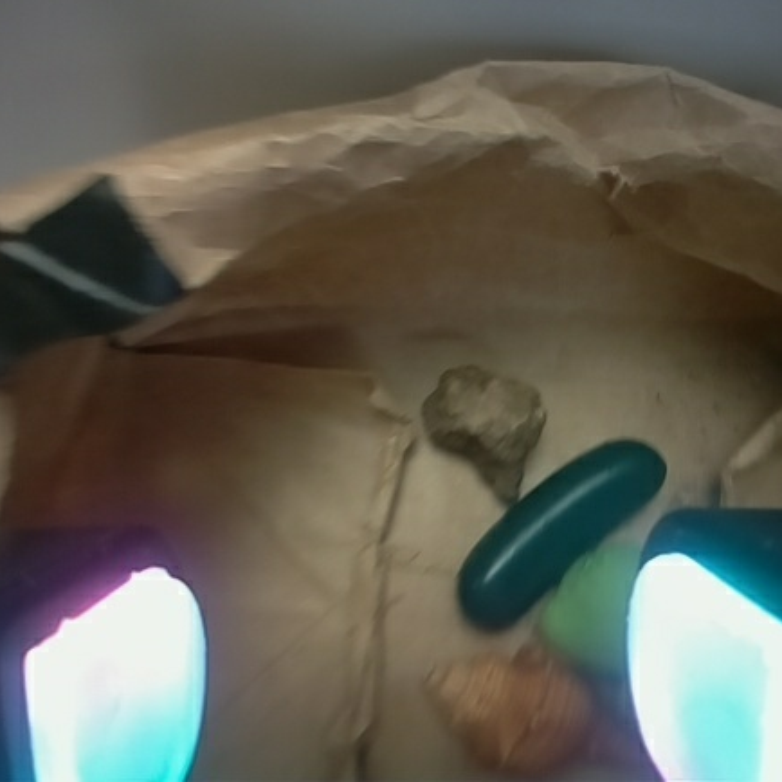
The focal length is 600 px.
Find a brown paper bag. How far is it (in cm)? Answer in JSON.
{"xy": [602, 154], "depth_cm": 11.7}
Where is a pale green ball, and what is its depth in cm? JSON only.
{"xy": [595, 611], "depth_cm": 15.5}
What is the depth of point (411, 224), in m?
0.169
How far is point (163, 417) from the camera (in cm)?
19.0
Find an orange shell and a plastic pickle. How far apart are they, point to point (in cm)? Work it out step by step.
Orange shell: at (514, 707), depth ~ 15.1 cm
Plastic pickle: at (561, 530), depth ~ 16.5 cm
Gap across the image ~ 4.5 cm
Depth gap = 16.5 - 15.1 = 1.4 cm
Distance = sqrt(gap across the image**2 + depth gap**2) = sqrt(4.5**2 + 1.4**2) = 4.7 cm
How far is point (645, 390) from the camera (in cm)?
19.7
